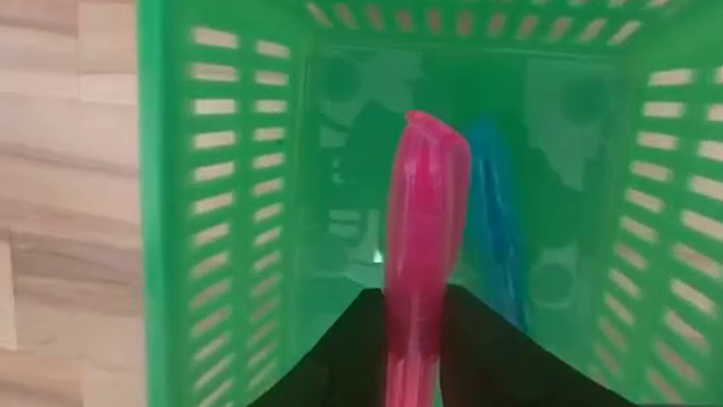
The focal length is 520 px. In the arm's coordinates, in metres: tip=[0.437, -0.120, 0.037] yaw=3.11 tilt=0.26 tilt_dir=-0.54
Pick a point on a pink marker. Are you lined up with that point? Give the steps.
Pink marker: at (423, 250)
Where the gripper would land: (411, 309)
Gap right in the image ≈ 0.003 m
Gap up in the image ≈ 0.015 m
Image right, in the arm's axes = (cos(yaw), sin(yaw)) = (cos(3.11), sin(3.11)) = (-1.000, 0.032)
Image up, in the arm's axes = (-sin(yaw), cos(yaw)) = (-0.032, -1.000)
Move = gap right × image right + gap up × image up = 0.003 × (-1.000, 0.032) + 0.015 × (-0.032, -1.000) = (-0.003, -0.015) m
Goal = tip + move = (0.437, -0.120) + (-0.003, -0.015) = (0.434, -0.135) m
Distance to move = √((-0.003)² + (-0.015)²) = 0.015 m
Lined up (within 0.02 m)? 0.015 < 0.02, so yes
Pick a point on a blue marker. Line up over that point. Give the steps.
Blue marker: at (496, 204)
Where the gripper would land: (411, 309)
Gap right in the image ≈ 0.018 m
Gap up in the image ≈ 0.016 m
Image right, in the arm's axes = (cos(yaw), sin(yaw)) = (cos(3.11), sin(3.11)) = (-1.000, 0.032)
Image up, in the arm's axes = (-sin(yaw), cos(yaw)) = (-0.032, -1.000)
Move = gap right × image right + gap up × image up = 0.018 × (-1.000, 0.032) + 0.016 × (-0.032, -1.000) = (-0.019, -0.015) m
Goal = tip + move = (0.437, -0.120) + (-0.019, -0.015) = (0.418, -0.135) m
Distance to move = √((-0.019)² + (-0.015)²) = 0.024 m
Lined up before the move (within 0.02 m)? 0.024 ≥ 0.02, so no
